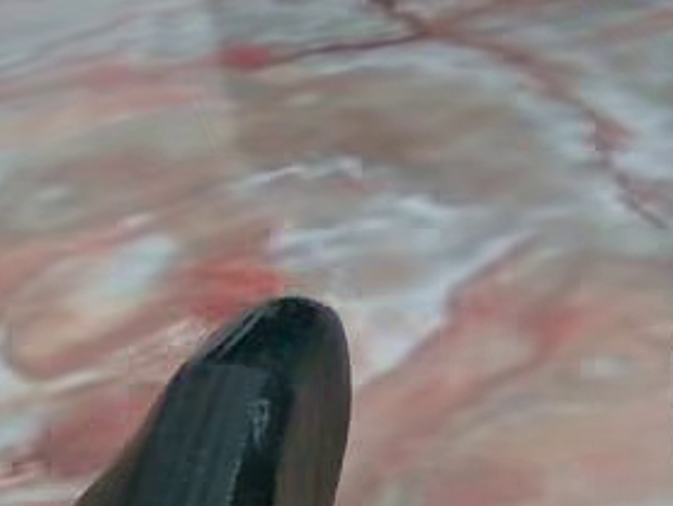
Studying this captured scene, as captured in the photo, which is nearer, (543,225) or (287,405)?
(287,405)

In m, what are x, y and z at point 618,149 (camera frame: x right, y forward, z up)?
(0.125, 0.430, 0.045)

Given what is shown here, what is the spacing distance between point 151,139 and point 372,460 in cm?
27.9

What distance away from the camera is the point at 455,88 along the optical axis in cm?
51.7

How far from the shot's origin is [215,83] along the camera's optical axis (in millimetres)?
574

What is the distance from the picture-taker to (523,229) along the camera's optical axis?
0.378 metres

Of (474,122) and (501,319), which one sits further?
(474,122)

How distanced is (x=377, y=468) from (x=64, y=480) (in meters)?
0.091

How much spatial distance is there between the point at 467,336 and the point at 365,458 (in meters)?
0.063

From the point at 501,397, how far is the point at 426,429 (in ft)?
0.084

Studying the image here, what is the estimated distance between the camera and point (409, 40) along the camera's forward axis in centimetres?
59.6

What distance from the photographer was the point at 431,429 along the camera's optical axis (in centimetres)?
28.7

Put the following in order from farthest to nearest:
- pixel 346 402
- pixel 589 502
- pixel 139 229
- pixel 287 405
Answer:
pixel 139 229, pixel 589 502, pixel 346 402, pixel 287 405

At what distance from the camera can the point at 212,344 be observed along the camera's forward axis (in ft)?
0.302

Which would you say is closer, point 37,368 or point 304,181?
point 37,368

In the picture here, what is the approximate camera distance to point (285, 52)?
60.7 centimetres

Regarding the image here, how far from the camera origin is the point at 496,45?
0.571 metres

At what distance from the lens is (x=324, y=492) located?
9.3 centimetres

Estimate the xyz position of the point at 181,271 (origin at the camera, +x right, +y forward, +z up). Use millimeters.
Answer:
(-59, 390, -8)

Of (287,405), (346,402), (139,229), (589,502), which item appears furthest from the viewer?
(139,229)

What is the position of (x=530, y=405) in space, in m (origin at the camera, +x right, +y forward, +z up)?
(0.058, 0.289, -0.045)

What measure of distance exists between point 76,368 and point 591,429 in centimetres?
17.2

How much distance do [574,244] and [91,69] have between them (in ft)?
1.220
